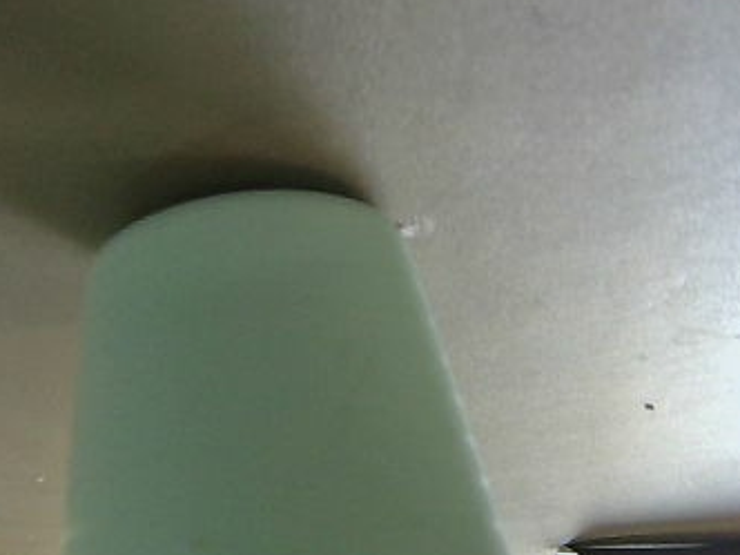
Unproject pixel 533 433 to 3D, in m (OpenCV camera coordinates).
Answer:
(0.050, 0.048, 0.329)

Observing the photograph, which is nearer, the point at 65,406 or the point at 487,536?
the point at 487,536

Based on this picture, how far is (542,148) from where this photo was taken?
0.165m

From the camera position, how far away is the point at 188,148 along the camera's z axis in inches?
6.20

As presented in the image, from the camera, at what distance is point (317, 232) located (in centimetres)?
15.7

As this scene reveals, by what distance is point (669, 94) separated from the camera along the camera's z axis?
153 mm

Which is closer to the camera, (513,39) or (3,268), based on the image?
(513,39)

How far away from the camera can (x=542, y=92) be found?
0.150 meters

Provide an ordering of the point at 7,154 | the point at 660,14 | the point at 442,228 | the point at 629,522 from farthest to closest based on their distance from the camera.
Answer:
the point at 629,522
the point at 442,228
the point at 7,154
the point at 660,14

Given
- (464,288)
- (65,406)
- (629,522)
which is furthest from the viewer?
(629,522)

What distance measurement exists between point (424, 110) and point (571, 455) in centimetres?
22.8

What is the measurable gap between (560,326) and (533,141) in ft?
0.285

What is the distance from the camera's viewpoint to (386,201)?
178 millimetres

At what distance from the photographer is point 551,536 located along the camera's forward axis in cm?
50.6

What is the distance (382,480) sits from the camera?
0.137m

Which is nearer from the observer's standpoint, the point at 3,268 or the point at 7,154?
the point at 7,154

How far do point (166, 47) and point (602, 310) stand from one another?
0.434 ft

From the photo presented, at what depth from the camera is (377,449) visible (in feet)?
0.457

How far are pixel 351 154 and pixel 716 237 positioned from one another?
0.258 feet

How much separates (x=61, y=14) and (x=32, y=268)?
0.080m

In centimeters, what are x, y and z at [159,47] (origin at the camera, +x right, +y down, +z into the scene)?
(-2.8, -3.0, 13.4)

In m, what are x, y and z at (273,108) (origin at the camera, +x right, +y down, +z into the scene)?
(-0.014, -0.025, 0.149)

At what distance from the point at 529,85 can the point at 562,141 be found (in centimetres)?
1.8
